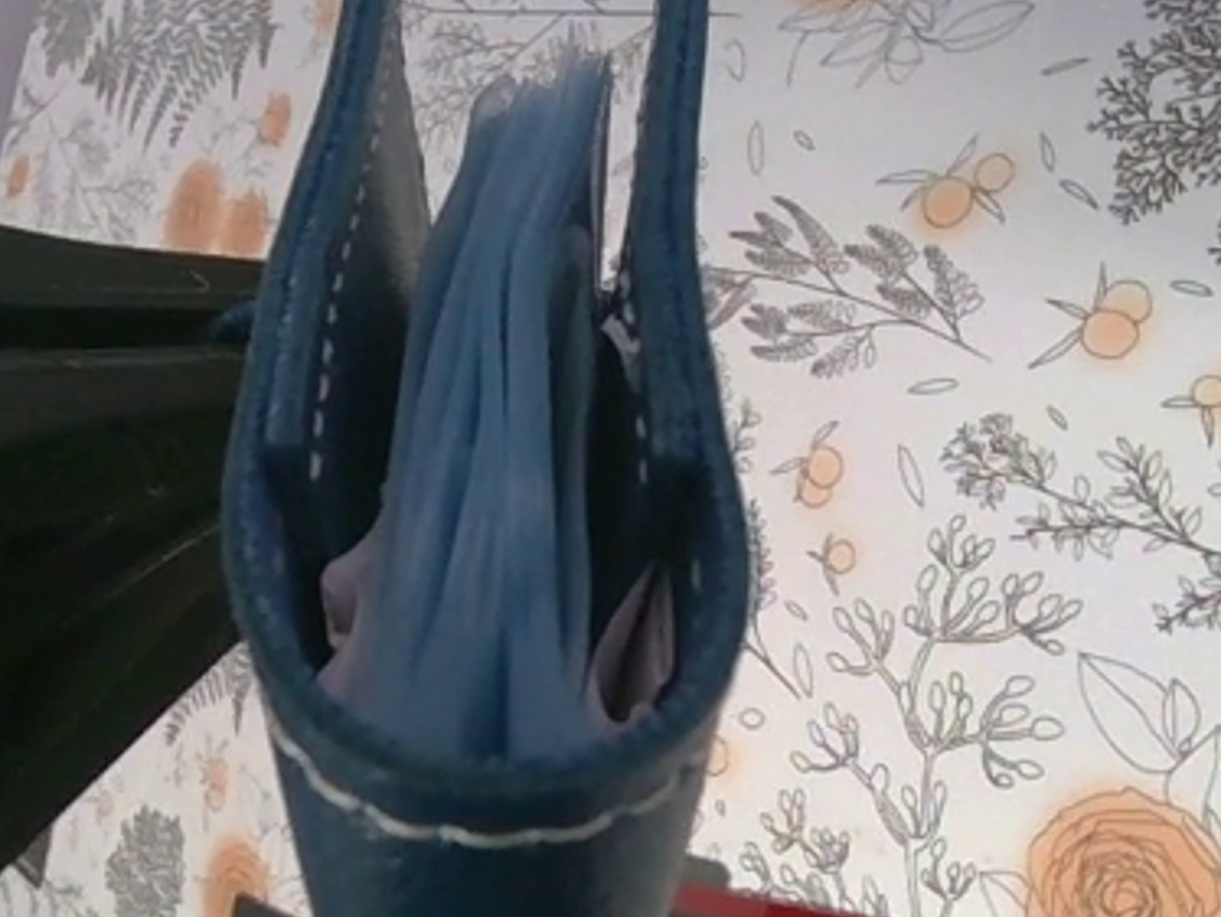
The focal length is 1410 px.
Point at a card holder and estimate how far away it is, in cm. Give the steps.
Position in the image: (488, 706)
Edges: (230, 567), (749, 567)
Size in the image = 749 - 230 = 519 px
Actual size ~ 2.1 cm
Distance from the camera = focal length * actual size / size in the image = 1410 * 2.1 / 519 = 5.7 cm
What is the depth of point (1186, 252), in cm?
25.2
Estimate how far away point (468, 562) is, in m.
0.060
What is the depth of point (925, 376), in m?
0.290
